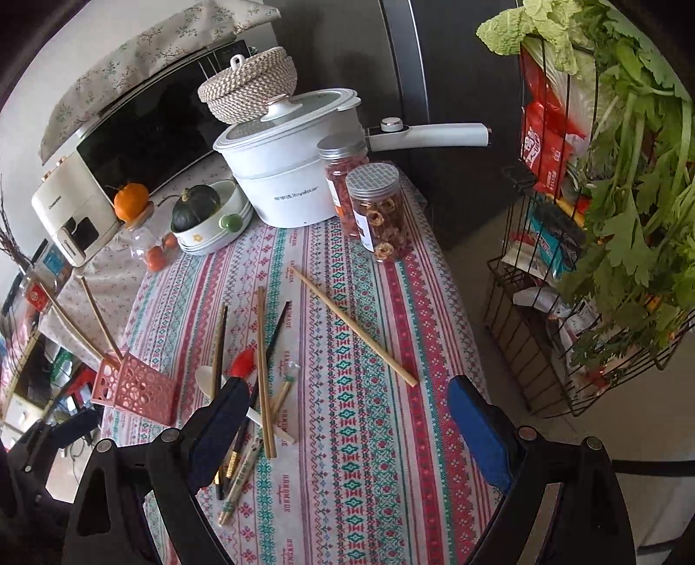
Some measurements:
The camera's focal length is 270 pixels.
1. I want to know how far the point at column 384, row 431 is from the camera.
About 227 mm
2. How far is the point at column 485, row 362 from me, looking through this camera?
About 521 mm
3. Camera distance of the point at column 255, row 475?
About 224 mm
4. Find the distance between the point at column 226, row 148 and the camera.
About 290 mm
5. Find the distance between the point at column 196, row 295 and the camera.
About 391 mm
6. camera to the point at column 369, row 465 distance pls
About 212 mm
7. Tell me the distance between the point at column 485, row 362 and the point at column 384, row 431.
About 394 mm
